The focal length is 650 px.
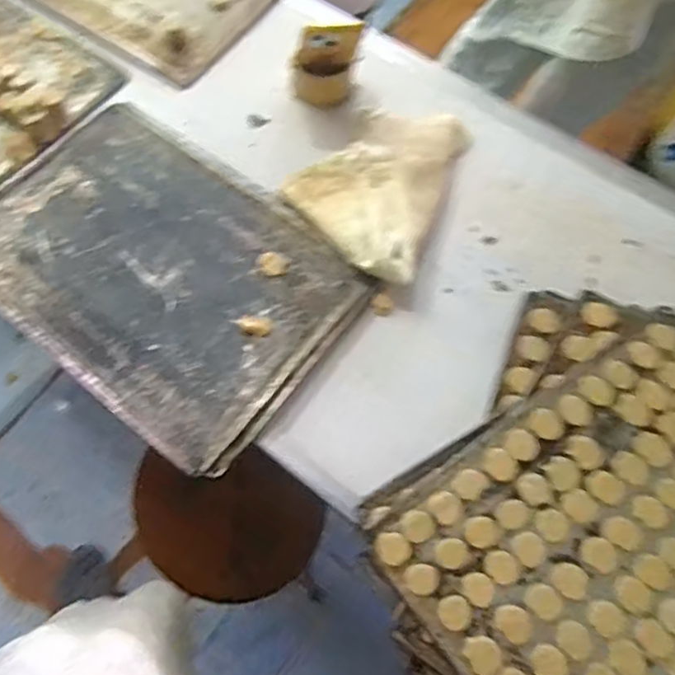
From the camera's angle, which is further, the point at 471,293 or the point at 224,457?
the point at 471,293

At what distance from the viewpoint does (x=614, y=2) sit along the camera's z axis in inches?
39.56

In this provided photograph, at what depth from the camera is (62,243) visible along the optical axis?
78.9cm

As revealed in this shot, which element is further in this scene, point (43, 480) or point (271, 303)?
point (43, 480)

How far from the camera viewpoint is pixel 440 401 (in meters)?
0.786

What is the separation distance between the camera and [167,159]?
2.838 ft

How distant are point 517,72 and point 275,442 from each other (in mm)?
882

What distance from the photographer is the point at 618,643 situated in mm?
657

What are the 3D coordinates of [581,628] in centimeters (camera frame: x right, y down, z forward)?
(21.9, 26.9, 66.3)

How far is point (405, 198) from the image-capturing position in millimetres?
816

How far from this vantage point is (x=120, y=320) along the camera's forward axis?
2.464 ft

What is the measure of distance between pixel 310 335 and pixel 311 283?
0.235 feet

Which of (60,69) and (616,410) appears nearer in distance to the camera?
(616,410)

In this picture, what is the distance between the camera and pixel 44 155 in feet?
2.744

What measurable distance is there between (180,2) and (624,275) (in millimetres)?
767

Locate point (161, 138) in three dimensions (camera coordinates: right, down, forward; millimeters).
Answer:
(-253, -285, 889)

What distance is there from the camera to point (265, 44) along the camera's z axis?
99.6 centimetres

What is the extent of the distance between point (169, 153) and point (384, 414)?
18.08 inches

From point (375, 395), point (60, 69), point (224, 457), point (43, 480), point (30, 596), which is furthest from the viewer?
point (43, 480)

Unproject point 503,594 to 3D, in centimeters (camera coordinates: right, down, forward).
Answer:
(15.2, 24.6, 67.1)

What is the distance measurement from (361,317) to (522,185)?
322mm

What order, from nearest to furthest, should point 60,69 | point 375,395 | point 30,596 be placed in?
point 375,395 → point 60,69 → point 30,596

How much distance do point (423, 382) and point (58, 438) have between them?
3.358 feet
